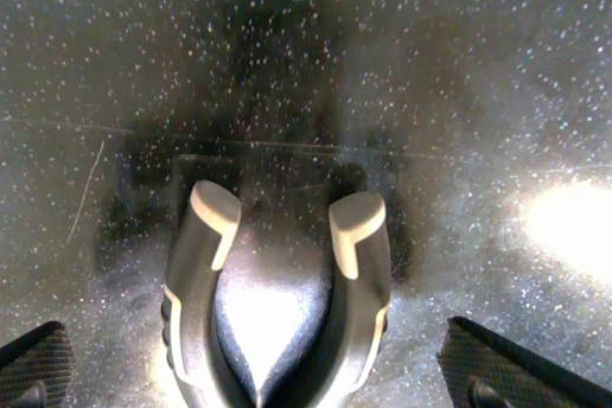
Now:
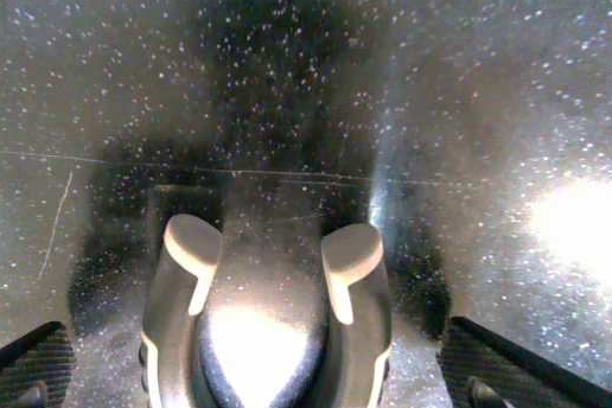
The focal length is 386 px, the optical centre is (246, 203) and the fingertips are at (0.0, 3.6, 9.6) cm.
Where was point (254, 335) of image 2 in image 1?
[264, 297]
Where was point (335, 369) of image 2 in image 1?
[339, 324]
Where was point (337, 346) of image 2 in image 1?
[341, 304]
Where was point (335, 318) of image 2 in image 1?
[341, 275]
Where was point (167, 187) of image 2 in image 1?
[191, 157]
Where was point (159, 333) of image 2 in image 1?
[182, 289]
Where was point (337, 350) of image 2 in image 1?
[341, 307]
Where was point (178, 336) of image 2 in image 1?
[200, 290]
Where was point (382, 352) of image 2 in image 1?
[382, 307]
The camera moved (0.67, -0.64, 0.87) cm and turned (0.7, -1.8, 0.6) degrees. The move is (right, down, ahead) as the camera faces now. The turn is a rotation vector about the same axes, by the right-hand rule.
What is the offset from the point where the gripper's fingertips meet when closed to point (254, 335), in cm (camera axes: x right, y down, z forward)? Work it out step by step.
Same point in image 1: (264, 297)
Lens distortion: small
With the camera's turn undone = (264, 297) rotated by (-0.7, 1.8, -0.6) degrees = (277, 302)
Shift in y = 302 - 335 = -33 px
Pixels from centre = 302 - 203 = 99 px
Depth = (focal length * move down - pixels from centre * move ahead) / shift = (386 * (-0.64) - 99 * 0.87) / (-33) = (-247.04 - 86.13) / (-33) = -333.17 / (-33) = 10.1 cm
Right of the camera = (x - centre x) * depth / focal length = (254 - 246) * 10.1 / 386 = 0.2 cm
Down from the camera = (y - centre y) * depth / focal length = (335 - 203) * 10.1 / 386 = 3.5 cm
Offset = (right, down, depth) - fingertips = (0.2, 3.5, 10.1) - (0.0, 3.6, 9.6) = (0.2, -0.1, 0.5) cm
Between the fingers? yes
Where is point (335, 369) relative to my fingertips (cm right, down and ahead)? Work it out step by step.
Same point in image 1: (339, 324)
Lens distortion: small
With the camera's turn undone = (339, 324) rotated by (-0.7, 1.8, -0.6) degrees = (354, 329)
Shift in y = 329 - 369 = -40 px
Pixels from centre = 329 - 203 = 126 px
Depth = (focal length * move down - pixels from centre * move ahead) / shift = (386 * (-0.64) - 126 * 0.87) / (-40) = (-247.04 - 109.62) / (-40) = -356.66 / (-40) = 8.9 cm
Right of the camera = (x - centre x) * depth / focal length = (335 - 246) * 8.9 / 386 = 2.1 cm
Down from the camera = (y - centre y) * depth / focal length = (369 - 203) * 8.9 / 386 = 3.8 cm
Offset = (right, down, depth) - fingertips = (2.1, 3.8, 8.9) - (0.0, 3.6, 9.6) = (2.1, 0.2, -0.7) cm
Between the fingers? maybe
